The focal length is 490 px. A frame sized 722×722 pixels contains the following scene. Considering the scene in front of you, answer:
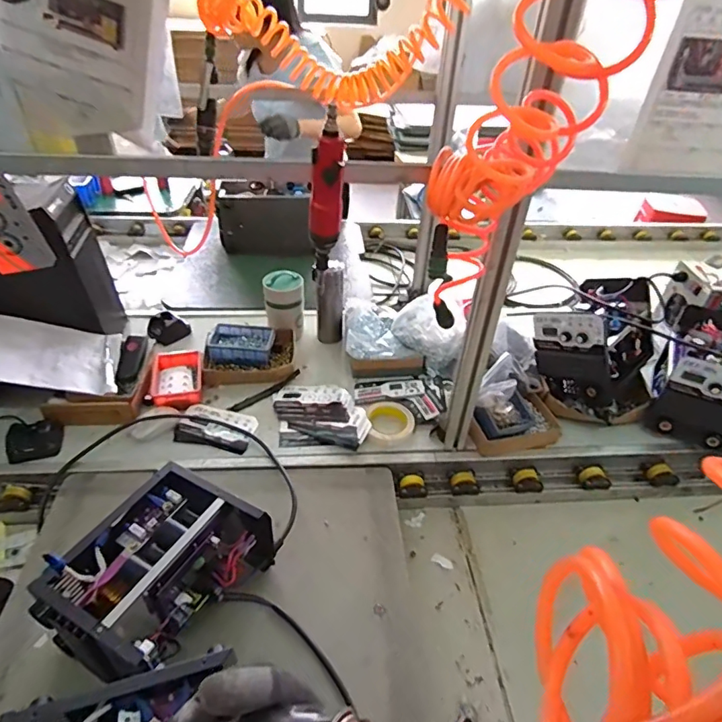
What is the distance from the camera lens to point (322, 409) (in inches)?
40.01

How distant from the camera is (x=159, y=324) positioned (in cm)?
118.7

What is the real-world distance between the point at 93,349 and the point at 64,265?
19.3cm

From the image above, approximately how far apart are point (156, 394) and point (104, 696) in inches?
22.82

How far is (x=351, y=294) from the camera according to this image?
1.37 metres

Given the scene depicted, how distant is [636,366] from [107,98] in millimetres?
1064

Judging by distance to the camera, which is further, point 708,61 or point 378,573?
point 378,573

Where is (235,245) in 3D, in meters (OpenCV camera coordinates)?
(-0.397, -0.365, 1.547)

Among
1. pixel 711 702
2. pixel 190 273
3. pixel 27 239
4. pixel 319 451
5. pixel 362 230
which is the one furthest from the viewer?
pixel 362 230

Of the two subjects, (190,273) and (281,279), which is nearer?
(281,279)

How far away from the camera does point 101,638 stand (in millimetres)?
554

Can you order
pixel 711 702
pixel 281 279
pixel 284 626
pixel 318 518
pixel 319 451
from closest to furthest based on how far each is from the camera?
pixel 711 702, pixel 284 626, pixel 318 518, pixel 319 451, pixel 281 279

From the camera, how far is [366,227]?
182.3cm

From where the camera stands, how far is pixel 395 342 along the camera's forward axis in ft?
3.76

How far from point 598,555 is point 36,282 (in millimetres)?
1197

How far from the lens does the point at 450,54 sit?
0.94 metres

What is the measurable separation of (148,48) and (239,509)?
573 mm

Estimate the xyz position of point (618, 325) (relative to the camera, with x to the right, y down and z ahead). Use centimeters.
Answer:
(53.3, -7.4, 101.1)

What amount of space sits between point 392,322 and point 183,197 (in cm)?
110.5

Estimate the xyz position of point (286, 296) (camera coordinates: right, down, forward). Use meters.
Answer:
(-0.177, -0.153, 1.152)

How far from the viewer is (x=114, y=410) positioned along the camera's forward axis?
94.6 cm

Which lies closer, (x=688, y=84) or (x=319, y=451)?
(x=688, y=84)

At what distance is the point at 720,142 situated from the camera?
62.4cm
